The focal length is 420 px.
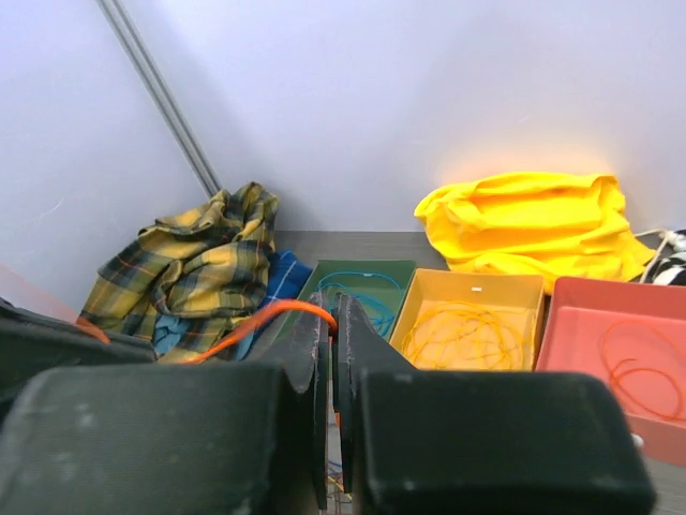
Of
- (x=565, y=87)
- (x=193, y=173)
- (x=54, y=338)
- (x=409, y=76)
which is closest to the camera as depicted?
(x=54, y=338)

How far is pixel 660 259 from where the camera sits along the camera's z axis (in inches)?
23.29

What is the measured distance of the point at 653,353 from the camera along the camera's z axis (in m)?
0.498

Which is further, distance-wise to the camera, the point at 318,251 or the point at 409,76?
the point at 318,251

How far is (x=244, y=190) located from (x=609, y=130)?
25.16 inches

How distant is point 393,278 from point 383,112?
0.907ft

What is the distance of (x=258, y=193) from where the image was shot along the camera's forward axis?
87.1 cm

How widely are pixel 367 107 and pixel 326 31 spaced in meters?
0.131

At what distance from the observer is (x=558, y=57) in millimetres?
540

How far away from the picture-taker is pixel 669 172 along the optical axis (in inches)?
22.69

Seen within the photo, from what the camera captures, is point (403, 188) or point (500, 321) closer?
point (500, 321)

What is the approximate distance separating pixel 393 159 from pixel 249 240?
11.72 inches

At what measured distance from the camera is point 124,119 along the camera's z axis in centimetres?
79.8

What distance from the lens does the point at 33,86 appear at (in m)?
0.666

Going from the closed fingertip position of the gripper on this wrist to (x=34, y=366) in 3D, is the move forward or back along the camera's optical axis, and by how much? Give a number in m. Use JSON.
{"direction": "forward", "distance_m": 0.048}

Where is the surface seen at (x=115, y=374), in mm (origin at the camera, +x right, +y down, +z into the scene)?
(-19, 10, 34)

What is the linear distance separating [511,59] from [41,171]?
0.744 meters

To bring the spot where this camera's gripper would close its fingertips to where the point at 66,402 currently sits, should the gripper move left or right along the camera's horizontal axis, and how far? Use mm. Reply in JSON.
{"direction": "left", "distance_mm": 19}

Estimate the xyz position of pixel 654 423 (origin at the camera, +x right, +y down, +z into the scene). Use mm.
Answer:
(285, 153, 382)

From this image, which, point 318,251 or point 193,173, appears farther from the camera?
point 193,173

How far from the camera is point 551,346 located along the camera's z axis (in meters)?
0.542

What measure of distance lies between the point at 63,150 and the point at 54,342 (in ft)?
2.126

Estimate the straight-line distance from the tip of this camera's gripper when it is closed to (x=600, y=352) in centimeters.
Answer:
50.1

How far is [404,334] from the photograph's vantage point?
611mm

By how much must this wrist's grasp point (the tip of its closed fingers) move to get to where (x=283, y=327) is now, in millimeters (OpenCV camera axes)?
(-96, 97, 533)

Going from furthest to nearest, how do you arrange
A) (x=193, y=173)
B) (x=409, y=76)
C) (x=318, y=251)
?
(x=193, y=173) > (x=318, y=251) > (x=409, y=76)

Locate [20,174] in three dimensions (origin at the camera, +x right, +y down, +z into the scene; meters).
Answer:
(-0.511, -0.130, 0.656)
